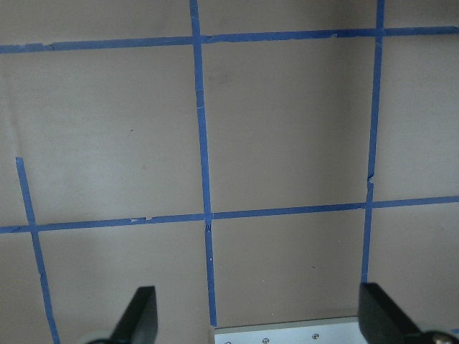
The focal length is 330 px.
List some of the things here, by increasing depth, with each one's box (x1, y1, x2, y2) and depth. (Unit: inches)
blue tape: [0, 37, 192, 54]; 16.4 in
blue tape: [202, 29, 377, 44]; 16.6 in
blue tape: [384, 27, 459, 37]; 17.1 in
blue tape: [0, 226, 30, 234]; 18.3 in
blue tape: [189, 0, 217, 327]; 18.6 in
blue tape: [373, 196, 459, 209]; 19.4 in

